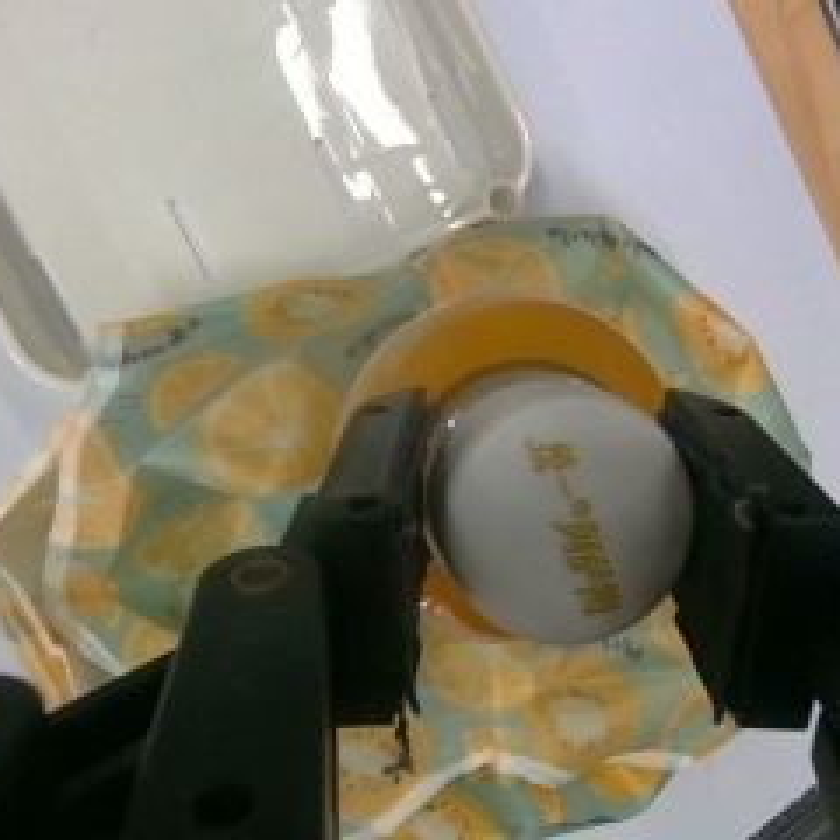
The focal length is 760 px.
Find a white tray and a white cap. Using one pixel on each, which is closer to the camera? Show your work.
White tray: at (173, 152), depth ≈ 29.7 cm
White cap: at (558, 484), depth ≈ 8.9 cm
Compare the depths: 8.9 < 29.7
Closer: white cap
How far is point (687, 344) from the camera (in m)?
0.289
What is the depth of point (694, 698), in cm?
26.9
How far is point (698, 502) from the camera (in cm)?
9.1
